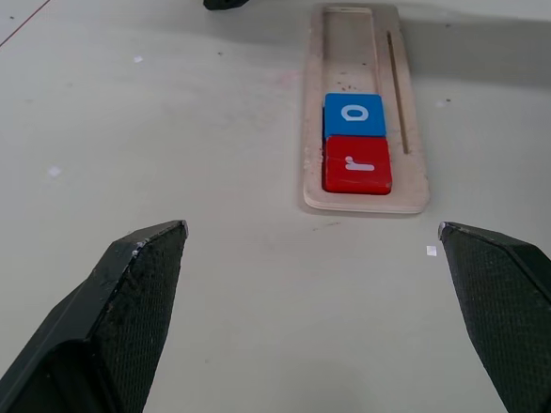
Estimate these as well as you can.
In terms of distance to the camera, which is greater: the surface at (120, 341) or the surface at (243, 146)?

the surface at (243, 146)

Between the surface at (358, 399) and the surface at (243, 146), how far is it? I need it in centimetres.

12.7 cm

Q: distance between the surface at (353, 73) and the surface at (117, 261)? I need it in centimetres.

18.9 cm

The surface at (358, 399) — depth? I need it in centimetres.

12.6 cm

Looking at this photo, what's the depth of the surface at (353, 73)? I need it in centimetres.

21.8 cm

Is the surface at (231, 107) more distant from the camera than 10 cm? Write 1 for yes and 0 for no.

1

